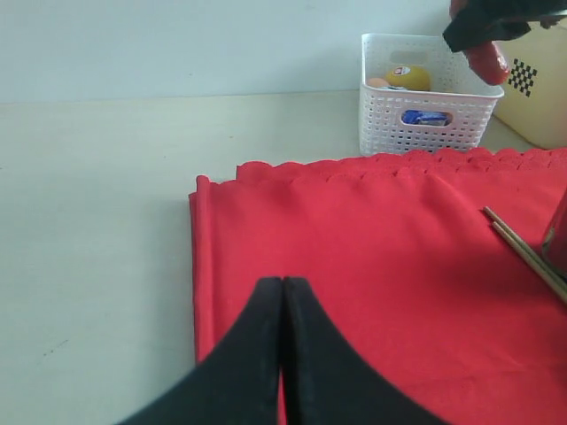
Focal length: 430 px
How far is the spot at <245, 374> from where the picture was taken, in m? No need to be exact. It's about 0.07 metres away.
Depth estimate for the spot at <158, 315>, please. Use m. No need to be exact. 0.33 metres from the camera.
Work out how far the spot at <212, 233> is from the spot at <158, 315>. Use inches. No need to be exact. Approximately 3 inches.
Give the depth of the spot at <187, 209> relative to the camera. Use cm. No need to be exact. 43 centimetres from the camera.
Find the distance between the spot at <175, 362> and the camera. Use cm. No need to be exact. That's 30 centimetres.
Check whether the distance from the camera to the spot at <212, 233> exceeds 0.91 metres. no
